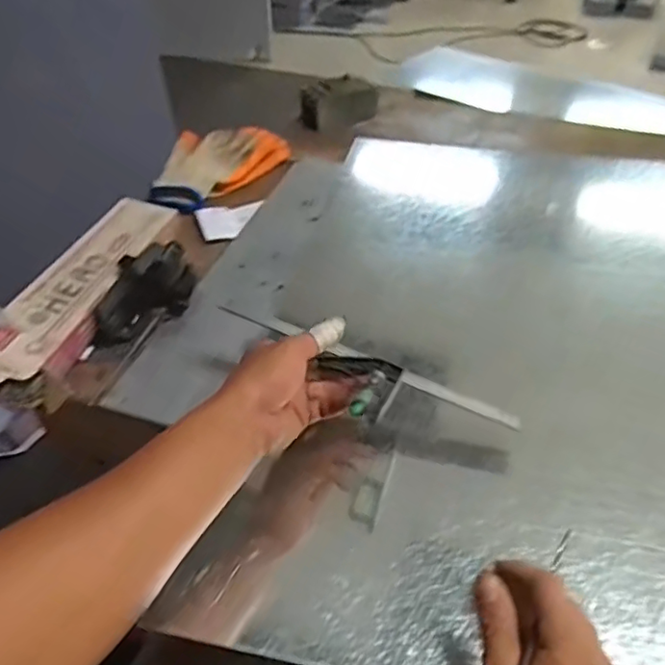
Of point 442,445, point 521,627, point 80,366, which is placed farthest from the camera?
point 80,366

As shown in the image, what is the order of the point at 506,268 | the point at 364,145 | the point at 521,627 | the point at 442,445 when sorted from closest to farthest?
the point at 521,627 < the point at 442,445 < the point at 506,268 < the point at 364,145

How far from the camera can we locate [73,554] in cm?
34.7

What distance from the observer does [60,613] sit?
1.078 ft

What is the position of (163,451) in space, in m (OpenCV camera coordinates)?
(-0.116, 0.082, 0.407)

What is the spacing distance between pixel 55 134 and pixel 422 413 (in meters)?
1.25

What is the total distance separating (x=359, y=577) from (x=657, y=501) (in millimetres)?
281

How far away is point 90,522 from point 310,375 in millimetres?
221

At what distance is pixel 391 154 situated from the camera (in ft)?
3.25

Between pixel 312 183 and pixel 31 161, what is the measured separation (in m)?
0.80

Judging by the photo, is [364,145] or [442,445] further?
[364,145]

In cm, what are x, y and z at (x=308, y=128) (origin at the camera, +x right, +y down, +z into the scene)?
(-4.5, -39.1, 114.4)

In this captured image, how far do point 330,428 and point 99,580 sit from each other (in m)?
0.31

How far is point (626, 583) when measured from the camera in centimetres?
44.8

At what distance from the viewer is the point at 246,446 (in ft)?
1.42

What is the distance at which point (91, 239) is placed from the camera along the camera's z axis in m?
0.77

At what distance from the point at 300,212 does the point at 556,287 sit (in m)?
0.38

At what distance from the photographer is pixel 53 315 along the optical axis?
662 millimetres

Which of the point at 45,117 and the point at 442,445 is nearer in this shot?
the point at 442,445

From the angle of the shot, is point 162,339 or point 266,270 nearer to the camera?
point 162,339

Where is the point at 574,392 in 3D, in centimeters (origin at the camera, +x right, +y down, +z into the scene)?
(26.3, 6.5, 63.2)

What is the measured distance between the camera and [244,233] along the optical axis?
840mm

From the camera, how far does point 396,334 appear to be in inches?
26.65
